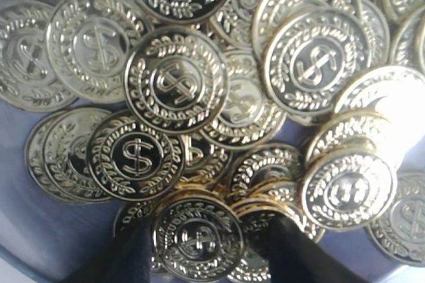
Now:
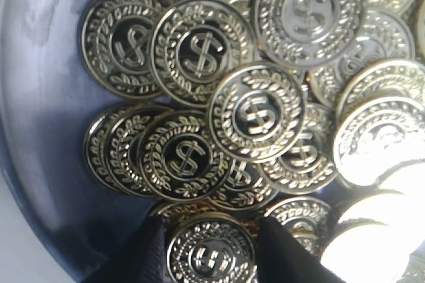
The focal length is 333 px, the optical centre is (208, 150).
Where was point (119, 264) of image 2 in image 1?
on the gripper
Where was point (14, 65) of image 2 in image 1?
out of view
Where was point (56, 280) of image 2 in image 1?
out of view
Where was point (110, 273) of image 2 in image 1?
on the gripper
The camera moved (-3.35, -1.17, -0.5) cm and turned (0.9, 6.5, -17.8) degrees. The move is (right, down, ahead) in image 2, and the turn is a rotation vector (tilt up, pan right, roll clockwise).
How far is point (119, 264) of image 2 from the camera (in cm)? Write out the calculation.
Same point in image 1: it moves with the camera, so can't triangulate
Depth ≈ 8.4 cm
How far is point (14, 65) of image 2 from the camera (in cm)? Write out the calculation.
Same point in image 1: out of view, so can't triangulate
Depth ≈ 10.1 cm
